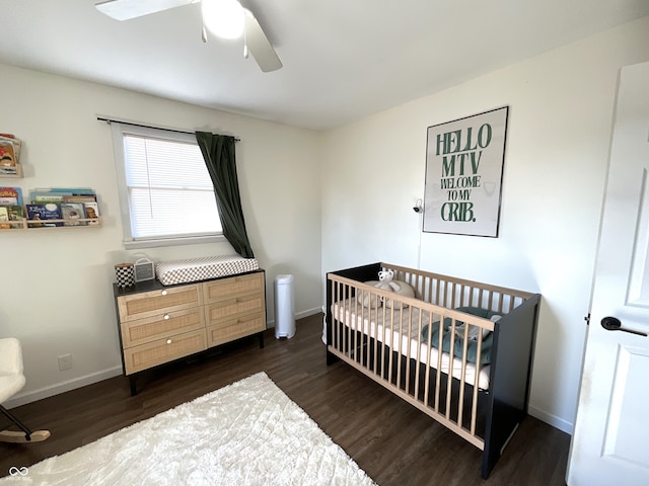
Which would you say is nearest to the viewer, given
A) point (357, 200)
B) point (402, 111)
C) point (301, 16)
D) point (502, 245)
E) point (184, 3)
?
point (184, 3)

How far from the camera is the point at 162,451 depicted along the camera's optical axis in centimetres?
159

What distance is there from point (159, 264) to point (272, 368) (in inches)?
55.4

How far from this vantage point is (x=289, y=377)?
233cm

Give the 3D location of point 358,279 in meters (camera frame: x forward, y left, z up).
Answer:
(2.71, -0.34, -0.38)

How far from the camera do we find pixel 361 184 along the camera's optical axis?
3.10 meters

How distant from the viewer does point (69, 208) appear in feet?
6.67

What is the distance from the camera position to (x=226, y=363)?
253cm

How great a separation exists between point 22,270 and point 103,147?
110 cm

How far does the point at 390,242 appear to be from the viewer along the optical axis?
2.84 m

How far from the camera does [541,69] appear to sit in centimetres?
173

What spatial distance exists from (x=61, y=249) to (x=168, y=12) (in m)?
1.91

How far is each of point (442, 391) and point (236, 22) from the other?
2479mm

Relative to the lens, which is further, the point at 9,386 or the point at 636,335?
the point at 9,386

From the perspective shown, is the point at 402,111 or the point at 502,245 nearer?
the point at 502,245

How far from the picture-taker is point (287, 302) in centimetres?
300

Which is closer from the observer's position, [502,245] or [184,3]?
[184,3]

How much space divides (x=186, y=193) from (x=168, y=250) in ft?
1.90

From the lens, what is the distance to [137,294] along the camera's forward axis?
6.75 feet

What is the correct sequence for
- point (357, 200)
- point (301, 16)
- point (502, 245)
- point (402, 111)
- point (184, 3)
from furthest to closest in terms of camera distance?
point (357, 200)
point (402, 111)
point (502, 245)
point (301, 16)
point (184, 3)

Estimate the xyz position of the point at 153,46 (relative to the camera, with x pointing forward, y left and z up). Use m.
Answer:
(1.60, 1.02, 1.18)

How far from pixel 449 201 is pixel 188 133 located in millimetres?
2485

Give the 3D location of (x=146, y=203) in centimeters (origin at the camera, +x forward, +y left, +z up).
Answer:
(244, 163, 37)
